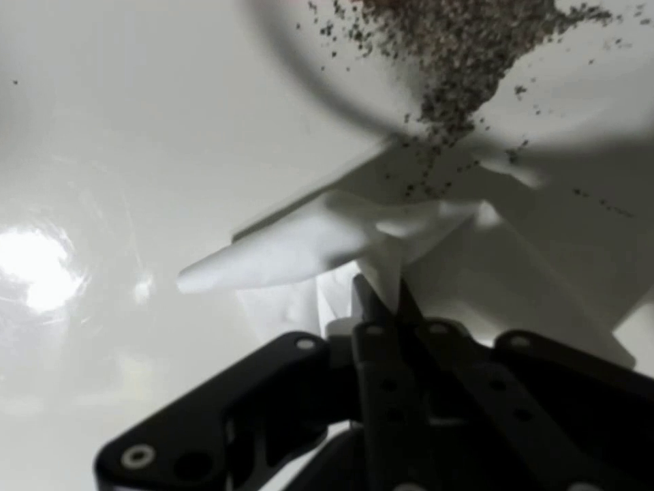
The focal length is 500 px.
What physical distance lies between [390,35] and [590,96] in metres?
0.063

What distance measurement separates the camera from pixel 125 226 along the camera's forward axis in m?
0.169

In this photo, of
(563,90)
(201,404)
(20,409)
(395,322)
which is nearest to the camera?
(201,404)

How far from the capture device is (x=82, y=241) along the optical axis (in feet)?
0.562

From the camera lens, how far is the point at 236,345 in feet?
0.599

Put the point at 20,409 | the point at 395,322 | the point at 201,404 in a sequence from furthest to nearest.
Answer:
the point at 20,409, the point at 395,322, the point at 201,404

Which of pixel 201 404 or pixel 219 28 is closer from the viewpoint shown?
pixel 201 404

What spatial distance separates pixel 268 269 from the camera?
159mm

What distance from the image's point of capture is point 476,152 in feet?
0.533

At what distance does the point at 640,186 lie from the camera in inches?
6.53

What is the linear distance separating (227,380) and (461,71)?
114mm

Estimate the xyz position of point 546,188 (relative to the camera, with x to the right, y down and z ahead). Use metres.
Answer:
(0.070, -0.018, 0.166)

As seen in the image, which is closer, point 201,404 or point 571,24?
point 201,404

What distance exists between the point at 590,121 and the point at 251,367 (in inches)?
5.00

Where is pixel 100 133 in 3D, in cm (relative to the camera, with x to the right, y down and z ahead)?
(-7.5, -3.7, 16.0)

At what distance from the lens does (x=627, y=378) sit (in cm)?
11.1

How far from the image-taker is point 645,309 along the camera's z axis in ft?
0.586

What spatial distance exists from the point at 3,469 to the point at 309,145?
0.610ft

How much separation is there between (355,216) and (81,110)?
9.6cm

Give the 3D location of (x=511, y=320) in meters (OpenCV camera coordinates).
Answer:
(0.059, 0.024, 0.164)

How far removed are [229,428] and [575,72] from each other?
0.462ft

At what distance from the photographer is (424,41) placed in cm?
15.2
